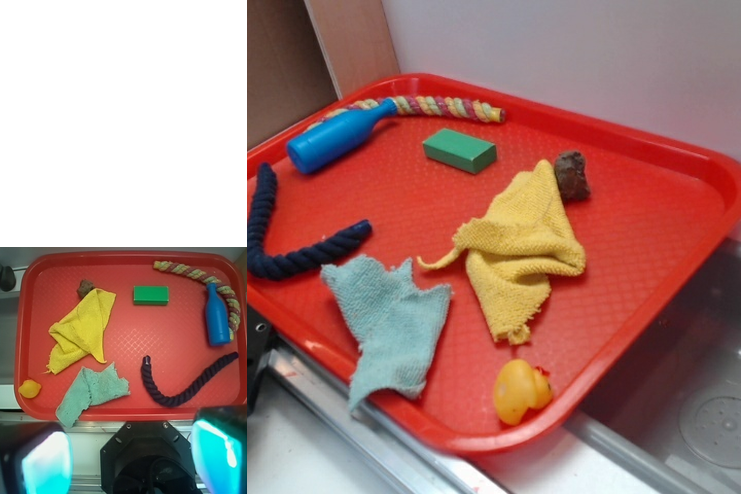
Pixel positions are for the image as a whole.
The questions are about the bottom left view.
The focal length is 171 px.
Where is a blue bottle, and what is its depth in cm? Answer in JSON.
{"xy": [216, 316], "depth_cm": 28.1}
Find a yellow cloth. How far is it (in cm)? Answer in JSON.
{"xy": [80, 330], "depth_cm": 29.2}
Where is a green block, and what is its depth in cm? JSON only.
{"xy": [150, 294], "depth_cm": 30.0}
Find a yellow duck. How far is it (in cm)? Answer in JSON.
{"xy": [29, 388], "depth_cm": 27.8}
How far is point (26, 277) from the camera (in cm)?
29.7
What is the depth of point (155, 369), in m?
0.301
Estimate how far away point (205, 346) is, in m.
0.305
